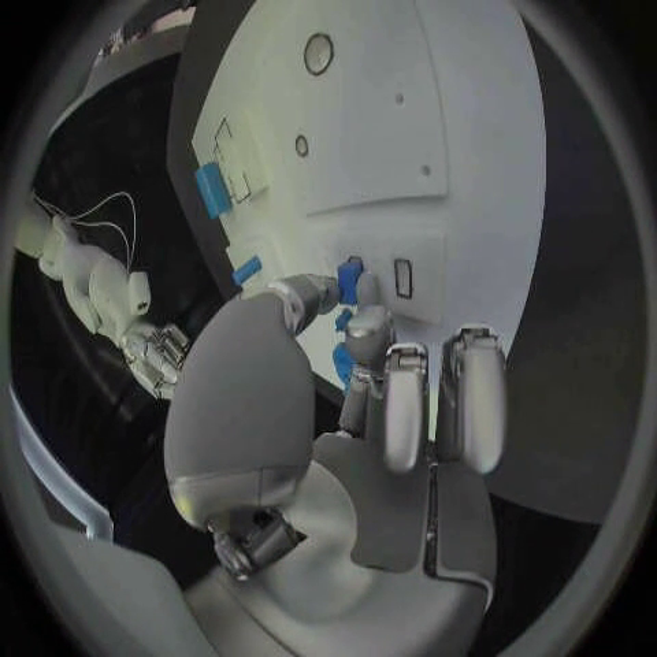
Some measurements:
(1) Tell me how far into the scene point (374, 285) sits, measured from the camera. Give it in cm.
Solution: 12.4 cm
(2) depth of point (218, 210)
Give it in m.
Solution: 0.198 m
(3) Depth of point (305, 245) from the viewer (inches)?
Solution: 6.5 in
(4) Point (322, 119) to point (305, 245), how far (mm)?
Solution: 89 mm
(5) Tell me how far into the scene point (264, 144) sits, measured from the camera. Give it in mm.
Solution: 125 mm
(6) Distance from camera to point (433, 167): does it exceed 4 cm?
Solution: yes
